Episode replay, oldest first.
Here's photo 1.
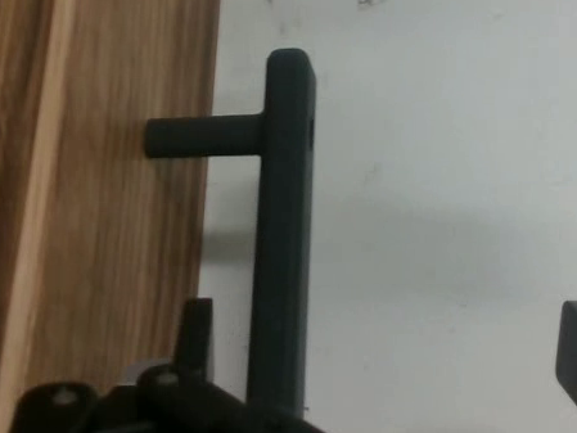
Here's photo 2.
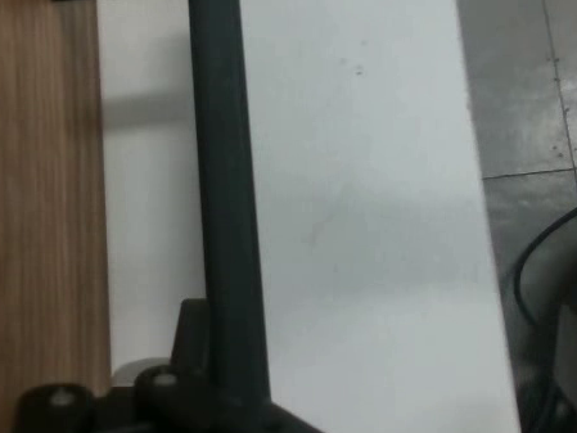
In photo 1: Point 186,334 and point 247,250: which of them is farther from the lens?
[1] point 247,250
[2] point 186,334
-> 1
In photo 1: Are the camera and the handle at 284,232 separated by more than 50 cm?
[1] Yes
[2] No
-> 2
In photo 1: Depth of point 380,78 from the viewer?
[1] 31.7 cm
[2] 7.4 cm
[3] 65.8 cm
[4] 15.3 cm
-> 1
